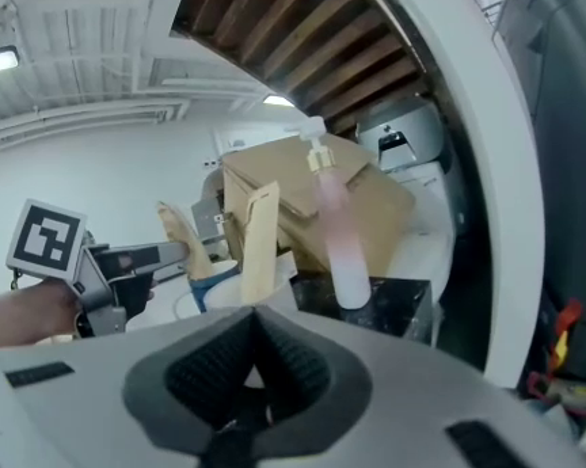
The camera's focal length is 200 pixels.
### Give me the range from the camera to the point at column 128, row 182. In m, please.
about 1.851 metres

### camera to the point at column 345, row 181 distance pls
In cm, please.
about 49.2 centimetres

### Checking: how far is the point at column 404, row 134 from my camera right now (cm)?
about 101.5 centimetres

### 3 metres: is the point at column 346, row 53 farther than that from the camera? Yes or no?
no

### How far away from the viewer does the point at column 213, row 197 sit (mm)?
about 970 millimetres

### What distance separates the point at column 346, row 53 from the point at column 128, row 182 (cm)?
about 268.8 centimetres

